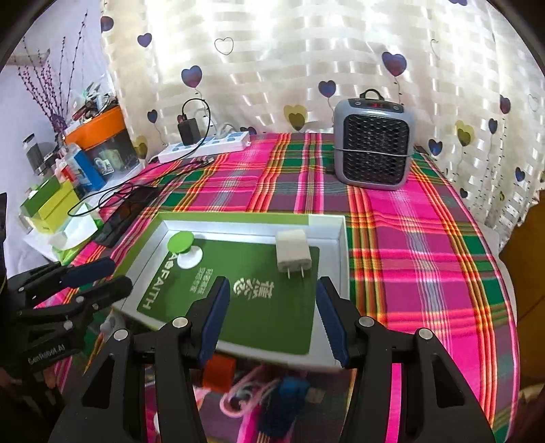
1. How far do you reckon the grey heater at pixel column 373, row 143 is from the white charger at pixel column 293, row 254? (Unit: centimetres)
About 18.4 centimetres, straight-line.
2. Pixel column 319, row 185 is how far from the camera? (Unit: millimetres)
Looks like 310 millimetres.
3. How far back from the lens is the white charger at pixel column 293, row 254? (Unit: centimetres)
About 19.8 centimetres.
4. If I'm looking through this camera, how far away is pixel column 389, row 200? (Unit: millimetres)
Around 269 millimetres.
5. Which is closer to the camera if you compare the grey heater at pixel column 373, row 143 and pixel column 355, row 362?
Pixel column 355, row 362 is nearer.
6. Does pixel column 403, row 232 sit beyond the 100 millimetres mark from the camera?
yes
